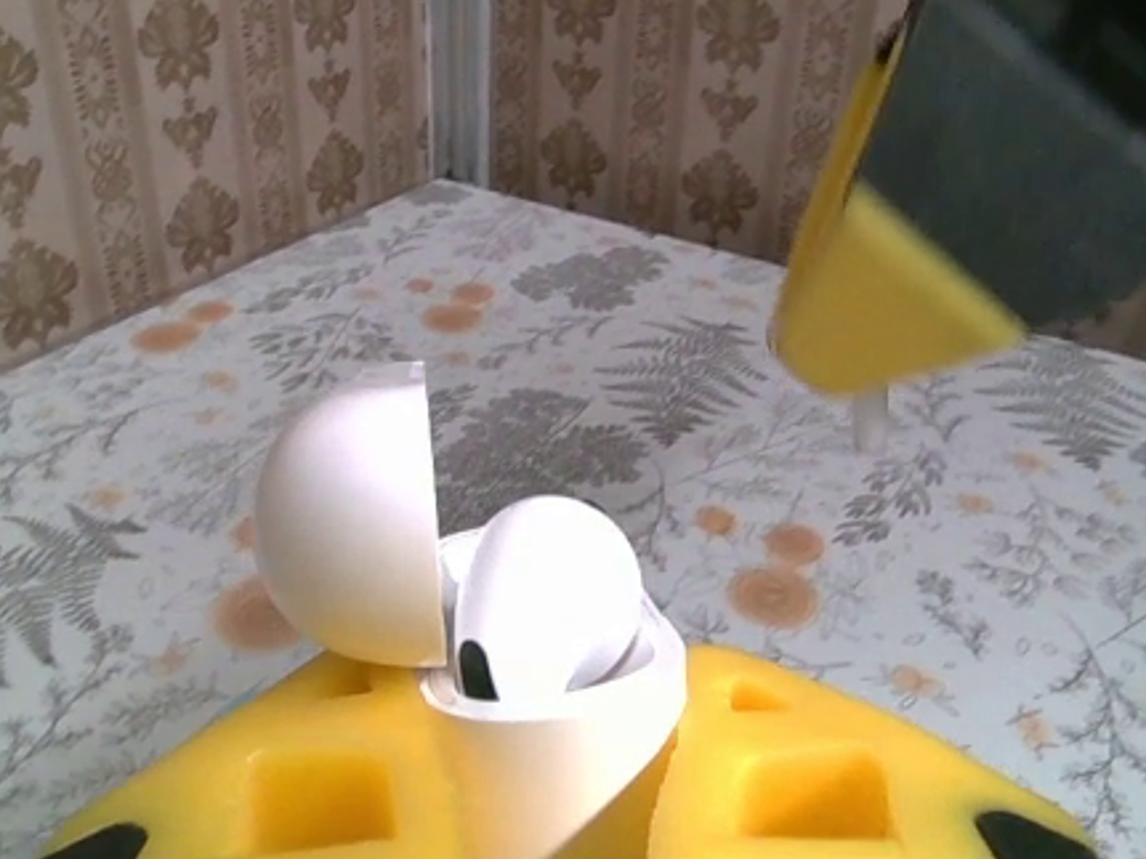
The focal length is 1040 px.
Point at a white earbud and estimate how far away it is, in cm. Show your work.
Position in the image: (551, 591)
Endpoints: (458, 598), (639, 598)
Span in pixels = 639 - 458 = 181 px
Physical span: about 1.4 cm
Distance = focal length * physical span / span in pixels = 1040 * 1.4 / 181 = 8.0 cm
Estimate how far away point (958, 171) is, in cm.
15.7
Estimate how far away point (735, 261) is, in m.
0.78
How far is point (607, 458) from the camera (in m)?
0.55
